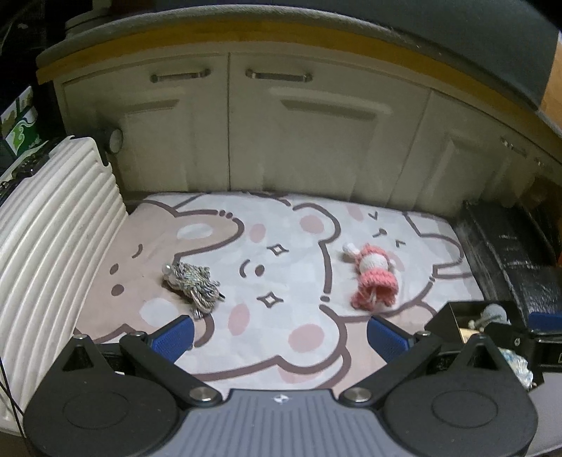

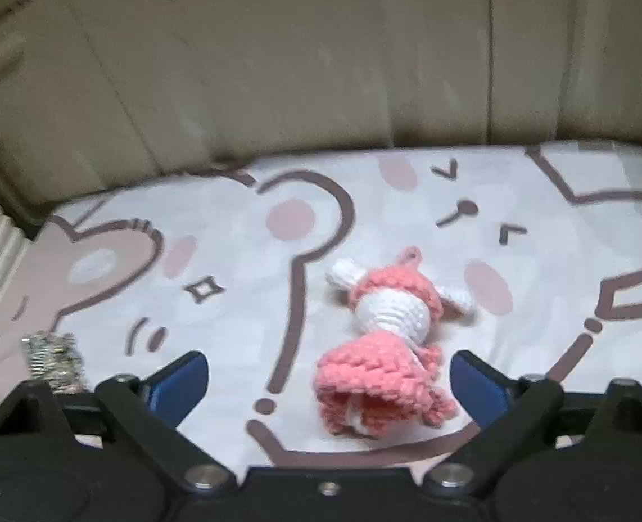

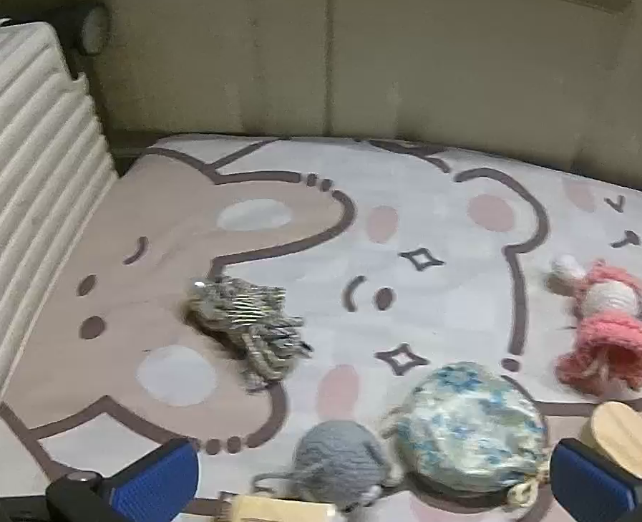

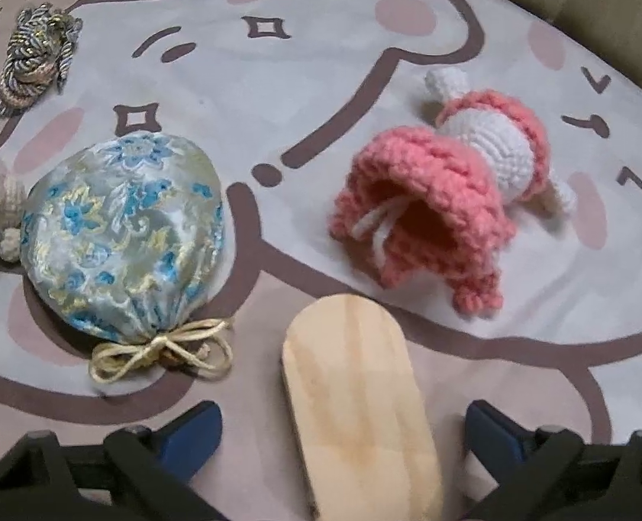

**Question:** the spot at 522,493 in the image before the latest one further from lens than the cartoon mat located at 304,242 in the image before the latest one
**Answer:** No.

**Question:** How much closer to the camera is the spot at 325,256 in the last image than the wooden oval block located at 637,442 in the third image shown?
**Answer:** 0.111 m.

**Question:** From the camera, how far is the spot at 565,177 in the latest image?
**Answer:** 0.191 m.

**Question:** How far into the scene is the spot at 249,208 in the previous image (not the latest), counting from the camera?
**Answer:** 0.464 m.

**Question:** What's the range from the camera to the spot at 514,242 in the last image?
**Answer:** 0.180 m.

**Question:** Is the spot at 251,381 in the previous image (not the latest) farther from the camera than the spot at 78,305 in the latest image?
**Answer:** Yes.

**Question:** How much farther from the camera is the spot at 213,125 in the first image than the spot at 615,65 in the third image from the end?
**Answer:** 0.147 m.

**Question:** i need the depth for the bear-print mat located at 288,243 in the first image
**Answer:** 0.445 m.

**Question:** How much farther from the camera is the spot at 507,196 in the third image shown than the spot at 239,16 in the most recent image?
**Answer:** 0.216 m.

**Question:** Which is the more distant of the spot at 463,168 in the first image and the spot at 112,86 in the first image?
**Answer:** The spot at 463,168 in the first image.

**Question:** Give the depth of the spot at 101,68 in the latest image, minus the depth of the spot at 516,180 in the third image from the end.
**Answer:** -0.105 m.

